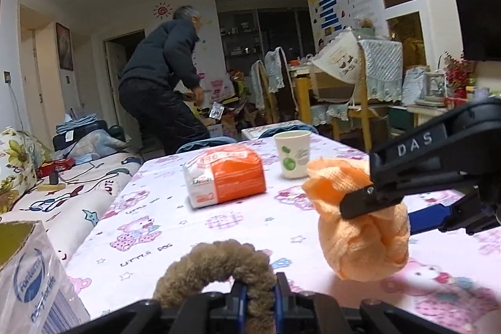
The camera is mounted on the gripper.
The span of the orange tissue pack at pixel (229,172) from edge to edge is 0.114 metres.
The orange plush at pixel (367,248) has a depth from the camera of 0.171 metres.
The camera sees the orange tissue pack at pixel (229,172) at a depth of 0.424 metres.
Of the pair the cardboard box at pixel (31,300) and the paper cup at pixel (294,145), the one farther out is the paper cup.
